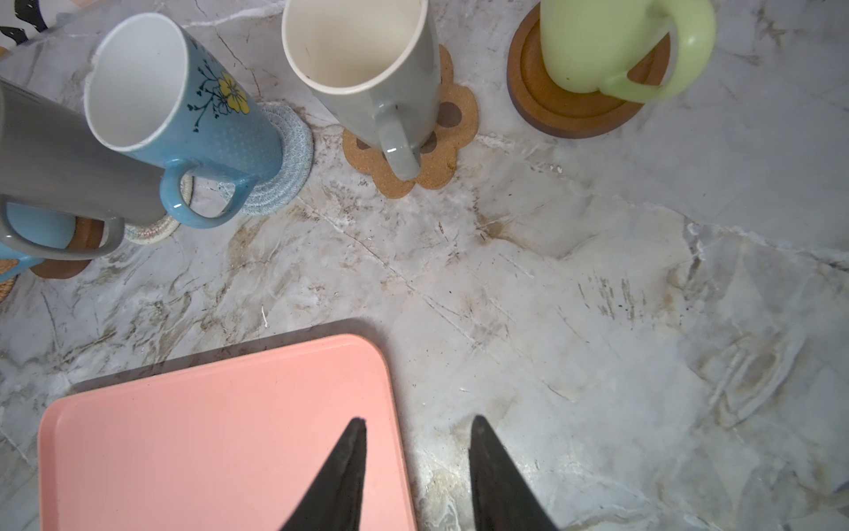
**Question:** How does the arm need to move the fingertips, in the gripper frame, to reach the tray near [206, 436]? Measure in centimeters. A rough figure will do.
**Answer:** Left 19 cm, down 17 cm, forward 12 cm

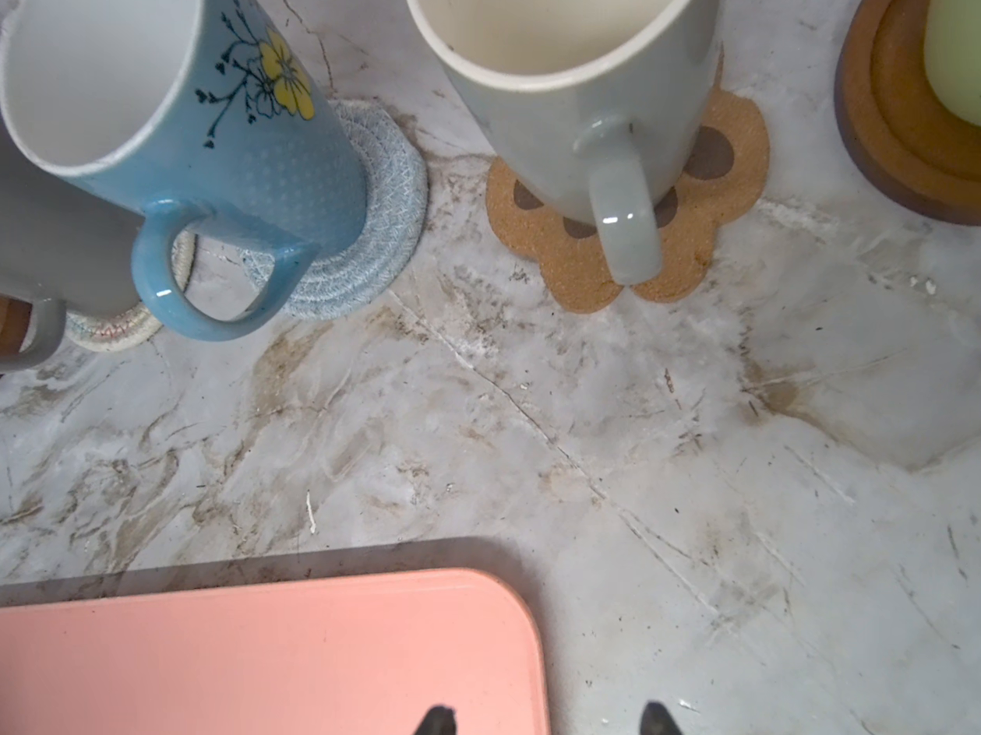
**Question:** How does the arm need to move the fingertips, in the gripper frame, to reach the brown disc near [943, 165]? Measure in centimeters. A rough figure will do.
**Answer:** Right 14 cm, up 8 cm, forward 14 cm

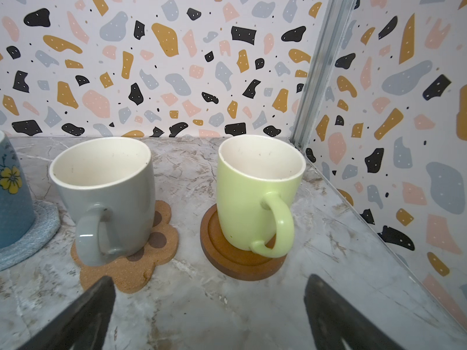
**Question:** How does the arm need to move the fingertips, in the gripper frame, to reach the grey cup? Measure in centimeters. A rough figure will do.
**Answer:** Left 7 cm, up 1 cm, forward 7 cm

